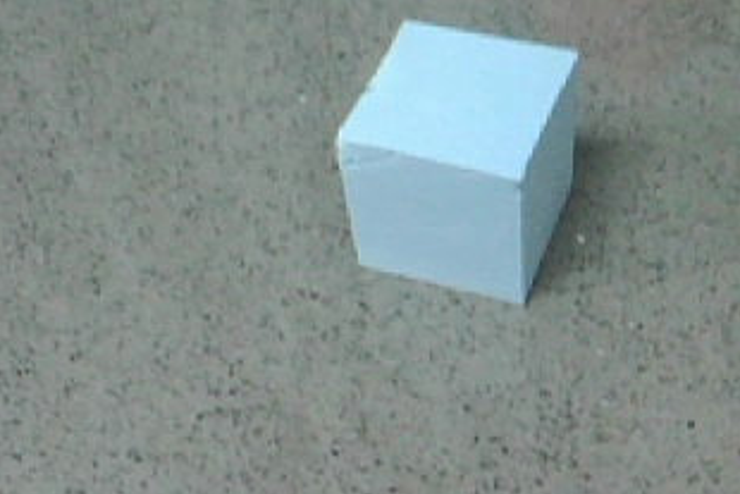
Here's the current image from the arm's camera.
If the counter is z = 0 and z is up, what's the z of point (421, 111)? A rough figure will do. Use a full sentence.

Relative to the counter, the height of point (421, 111) is 6 cm.

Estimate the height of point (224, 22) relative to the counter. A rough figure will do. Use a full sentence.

Measured up from the counter, point (224, 22) is at 0 cm.

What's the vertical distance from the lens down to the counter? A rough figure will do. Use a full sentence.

The lens's height over the counter is 31 cm.

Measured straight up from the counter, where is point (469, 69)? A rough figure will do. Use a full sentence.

Point (469, 69) is 6 cm above the counter.

